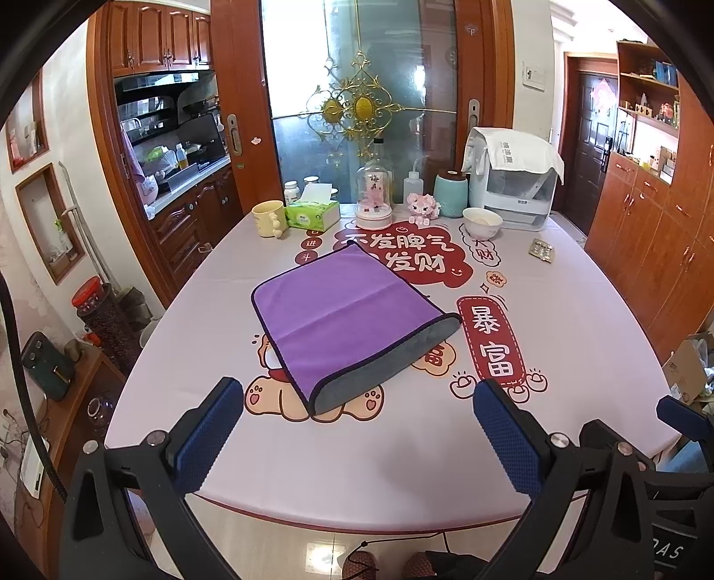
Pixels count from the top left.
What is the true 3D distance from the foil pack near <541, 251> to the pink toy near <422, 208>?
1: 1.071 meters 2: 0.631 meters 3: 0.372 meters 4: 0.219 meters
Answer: 3
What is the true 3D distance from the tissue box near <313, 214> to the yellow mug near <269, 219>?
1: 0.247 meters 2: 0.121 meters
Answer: 2
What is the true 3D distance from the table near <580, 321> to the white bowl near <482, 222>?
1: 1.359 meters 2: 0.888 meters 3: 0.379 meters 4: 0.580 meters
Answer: 3
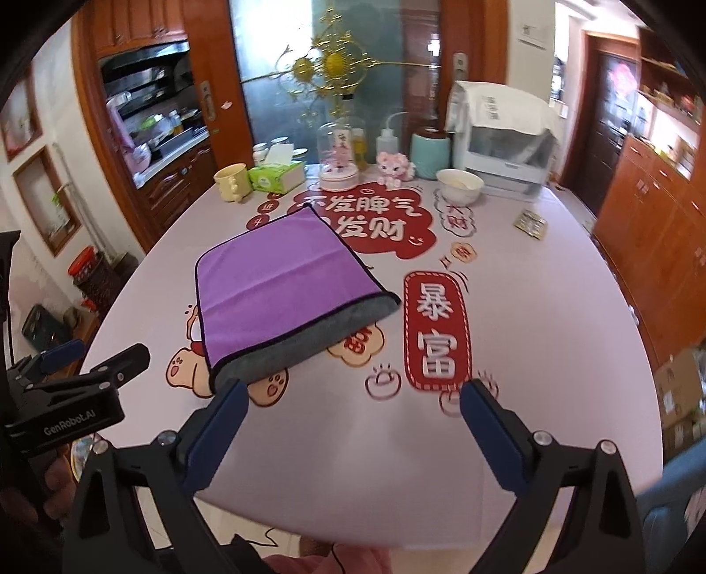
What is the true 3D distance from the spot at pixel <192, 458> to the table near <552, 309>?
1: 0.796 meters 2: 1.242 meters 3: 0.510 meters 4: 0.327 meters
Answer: 3
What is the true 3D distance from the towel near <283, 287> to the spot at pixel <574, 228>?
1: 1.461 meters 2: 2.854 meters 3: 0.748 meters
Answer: 3
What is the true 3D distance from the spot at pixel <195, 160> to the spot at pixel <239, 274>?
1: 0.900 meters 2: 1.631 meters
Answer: 2
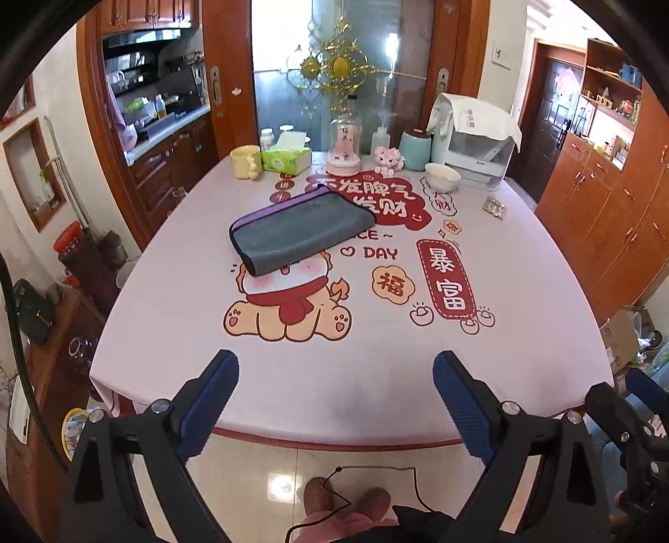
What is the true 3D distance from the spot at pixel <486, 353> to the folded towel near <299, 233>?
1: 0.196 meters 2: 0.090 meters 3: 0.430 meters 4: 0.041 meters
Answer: 3
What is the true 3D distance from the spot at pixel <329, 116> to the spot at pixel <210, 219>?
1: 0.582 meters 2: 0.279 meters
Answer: 1
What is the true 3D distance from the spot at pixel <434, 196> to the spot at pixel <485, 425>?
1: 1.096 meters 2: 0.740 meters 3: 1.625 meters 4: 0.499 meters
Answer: 2
